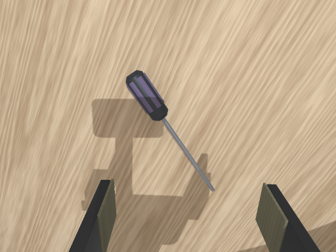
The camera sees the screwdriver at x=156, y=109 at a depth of 185 mm.
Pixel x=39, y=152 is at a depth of 220 mm.
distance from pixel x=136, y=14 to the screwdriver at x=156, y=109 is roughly 71 mm
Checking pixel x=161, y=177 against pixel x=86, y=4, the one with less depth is pixel x=86, y=4.
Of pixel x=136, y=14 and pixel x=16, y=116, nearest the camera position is pixel x=136, y=14.
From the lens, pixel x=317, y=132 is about 204 mm away.
